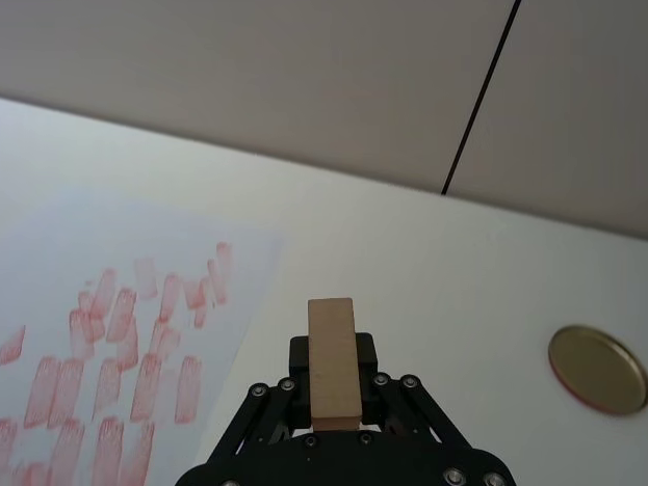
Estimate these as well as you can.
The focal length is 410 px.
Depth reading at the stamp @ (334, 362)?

6.0 inches

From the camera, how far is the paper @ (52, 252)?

12.1 inches

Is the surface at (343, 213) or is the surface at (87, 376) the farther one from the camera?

the surface at (343, 213)

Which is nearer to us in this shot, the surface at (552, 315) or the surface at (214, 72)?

the surface at (552, 315)

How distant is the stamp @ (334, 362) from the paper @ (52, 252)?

10.4 inches

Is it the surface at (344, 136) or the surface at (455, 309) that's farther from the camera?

the surface at (344, 136)

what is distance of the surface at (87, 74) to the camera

16.0 inches

